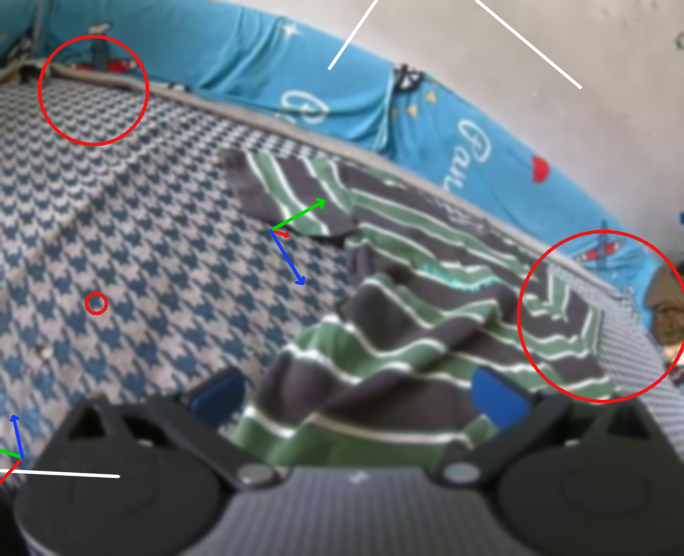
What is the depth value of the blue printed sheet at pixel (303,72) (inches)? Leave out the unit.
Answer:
18.8
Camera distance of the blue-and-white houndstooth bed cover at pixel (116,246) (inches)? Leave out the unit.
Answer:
8.5
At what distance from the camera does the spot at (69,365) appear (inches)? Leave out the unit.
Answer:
5.5
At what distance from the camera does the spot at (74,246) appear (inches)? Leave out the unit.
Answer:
7.6
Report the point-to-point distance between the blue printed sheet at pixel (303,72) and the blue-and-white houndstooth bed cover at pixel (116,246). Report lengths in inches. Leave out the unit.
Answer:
16.1
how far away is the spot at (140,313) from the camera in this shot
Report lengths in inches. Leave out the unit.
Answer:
7.4
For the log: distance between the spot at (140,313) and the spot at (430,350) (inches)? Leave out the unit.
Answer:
7.8
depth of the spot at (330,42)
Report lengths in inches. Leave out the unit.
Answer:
18.4
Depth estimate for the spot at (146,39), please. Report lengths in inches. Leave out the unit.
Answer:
15.8
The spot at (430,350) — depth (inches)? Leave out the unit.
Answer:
9.7
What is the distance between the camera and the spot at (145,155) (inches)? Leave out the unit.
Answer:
11.8
